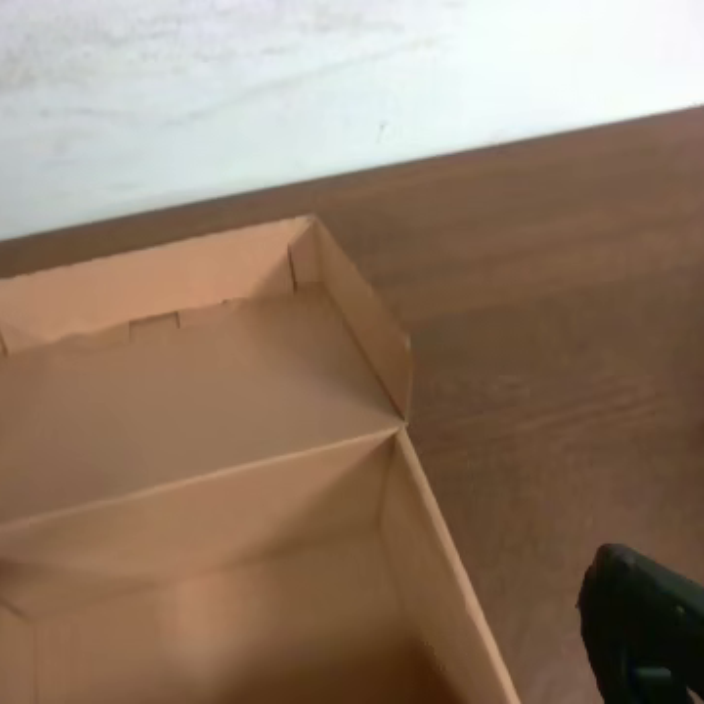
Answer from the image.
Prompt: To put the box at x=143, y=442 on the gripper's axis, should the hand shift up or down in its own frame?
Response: Down

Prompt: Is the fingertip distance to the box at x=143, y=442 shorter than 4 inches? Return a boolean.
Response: False

